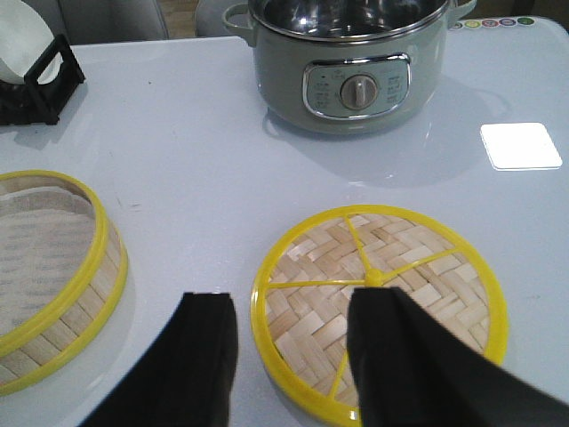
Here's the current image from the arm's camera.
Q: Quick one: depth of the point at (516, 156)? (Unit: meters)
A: 0.517 m.
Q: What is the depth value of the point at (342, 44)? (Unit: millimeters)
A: 451 mm.
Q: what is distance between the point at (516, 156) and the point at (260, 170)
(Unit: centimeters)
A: 30.3 cm.
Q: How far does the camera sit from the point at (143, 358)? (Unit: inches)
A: 3.3 in.
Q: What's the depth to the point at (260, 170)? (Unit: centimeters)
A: 53.7 cm.
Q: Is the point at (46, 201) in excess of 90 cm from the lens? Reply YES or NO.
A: NO.
